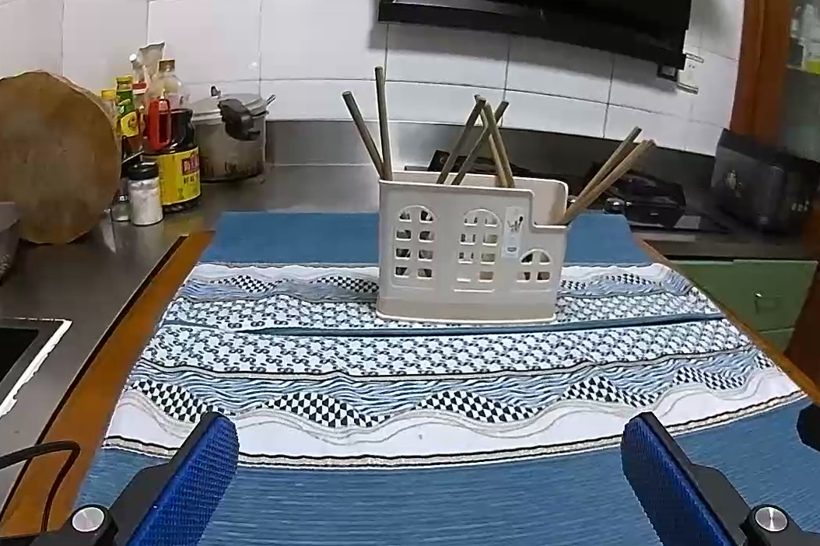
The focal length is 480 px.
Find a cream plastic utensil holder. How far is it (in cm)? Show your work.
Location: (478, 250)
Edges: (379, 244), (564, 253)
Size in pixels = sqrt((564 - 379)**2 + (253 - 244)**2) = 185 px
Actual size ~ 18.8 cm
Distance = focal length * actual size / size in pixels = 480 * 18.8 / 185 = 48.8 cm
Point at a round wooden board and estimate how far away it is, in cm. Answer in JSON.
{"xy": [36, 141], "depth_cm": 57.0}
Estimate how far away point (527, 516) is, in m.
0.288
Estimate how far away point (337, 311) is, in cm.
50.5
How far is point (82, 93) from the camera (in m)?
0.564
